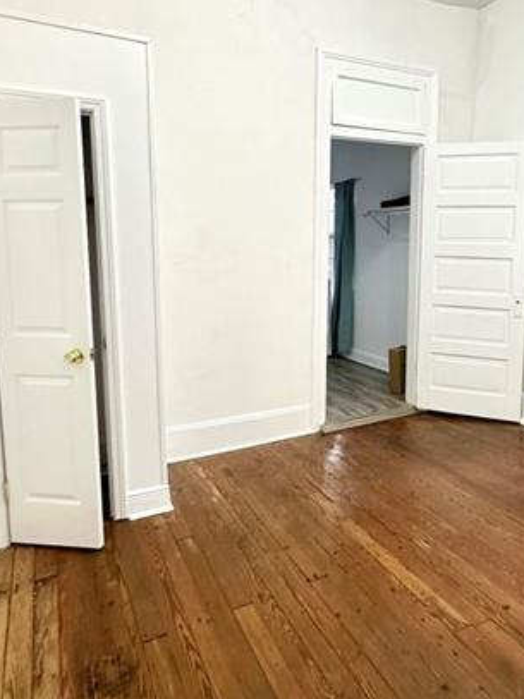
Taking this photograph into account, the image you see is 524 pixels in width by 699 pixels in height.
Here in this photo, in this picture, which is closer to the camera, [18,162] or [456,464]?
[18,162]

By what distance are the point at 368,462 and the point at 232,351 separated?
3.81ft

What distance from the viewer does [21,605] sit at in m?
2.30

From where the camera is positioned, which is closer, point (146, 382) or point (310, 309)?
point (146, 382)

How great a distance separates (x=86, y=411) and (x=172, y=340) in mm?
1027

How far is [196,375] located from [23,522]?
1259 millimetres

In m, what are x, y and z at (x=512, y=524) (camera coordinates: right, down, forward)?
(1.25, 0.86, 2.52)

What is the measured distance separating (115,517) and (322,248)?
82.1 inches

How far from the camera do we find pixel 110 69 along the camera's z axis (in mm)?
2498

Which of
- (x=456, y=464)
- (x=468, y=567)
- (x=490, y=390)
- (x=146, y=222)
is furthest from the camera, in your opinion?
(x=490, y=390)

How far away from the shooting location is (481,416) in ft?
13.0

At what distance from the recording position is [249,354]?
3698 mm

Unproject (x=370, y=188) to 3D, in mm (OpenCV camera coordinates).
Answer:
(1272, -1883, 5798)

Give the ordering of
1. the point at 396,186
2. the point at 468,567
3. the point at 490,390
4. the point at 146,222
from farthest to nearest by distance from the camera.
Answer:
the point at 396,186 > the point at 490,390 > the point at 146,222 > the point at 468,567

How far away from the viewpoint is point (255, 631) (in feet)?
6.60

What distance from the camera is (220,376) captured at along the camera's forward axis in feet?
12.0

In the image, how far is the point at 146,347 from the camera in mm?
2819

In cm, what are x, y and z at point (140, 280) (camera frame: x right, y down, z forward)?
(-58, -36, 275)

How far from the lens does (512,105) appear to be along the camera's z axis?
12.0ft

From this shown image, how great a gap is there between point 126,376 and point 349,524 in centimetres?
133

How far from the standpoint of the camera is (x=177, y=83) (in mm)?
3217

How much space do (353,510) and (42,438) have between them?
1.52m

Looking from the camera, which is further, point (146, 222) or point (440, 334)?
point (440, 334)
